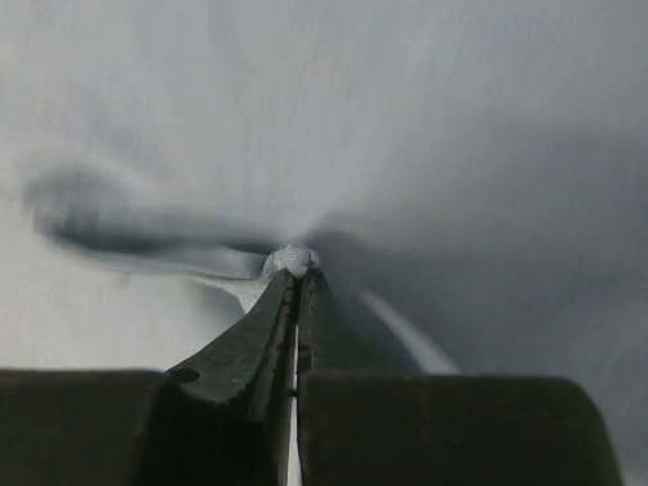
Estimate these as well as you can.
(1) Which one is less deep in the scene, point (78, 323) or point (601, 320)?
Solution: point (601, 320)
(2) Report the point-to-point distance between point (337, 25) and point (589, 322).
Solution: 101 millimetres
(3) What distance is point (179, 55) from the camera at?
Solution: 140 millimetres
